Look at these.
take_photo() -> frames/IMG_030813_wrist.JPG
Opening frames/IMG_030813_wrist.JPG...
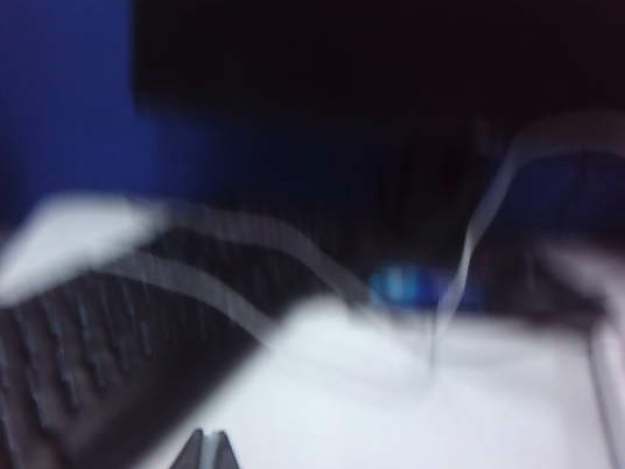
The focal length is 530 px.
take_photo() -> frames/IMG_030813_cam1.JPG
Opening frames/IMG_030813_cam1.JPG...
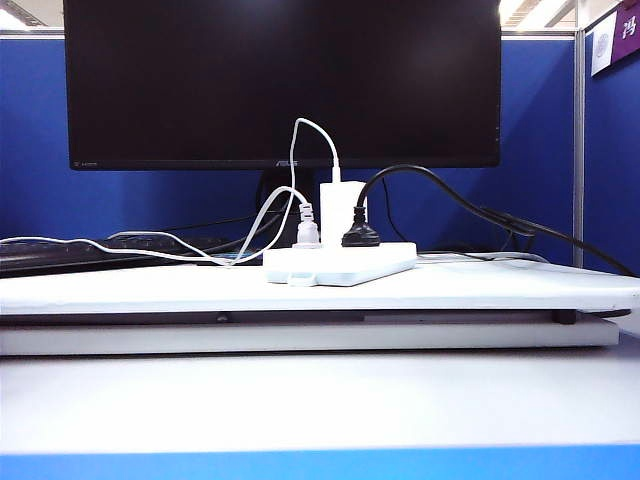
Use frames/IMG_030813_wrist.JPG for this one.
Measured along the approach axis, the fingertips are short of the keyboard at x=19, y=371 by 5.6 inches.
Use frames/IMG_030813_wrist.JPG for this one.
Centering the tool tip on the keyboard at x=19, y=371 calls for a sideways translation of 4.7 inches to the left.
